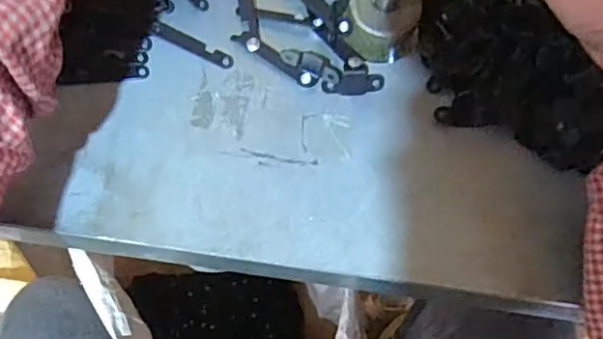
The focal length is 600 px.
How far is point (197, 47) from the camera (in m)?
0.345
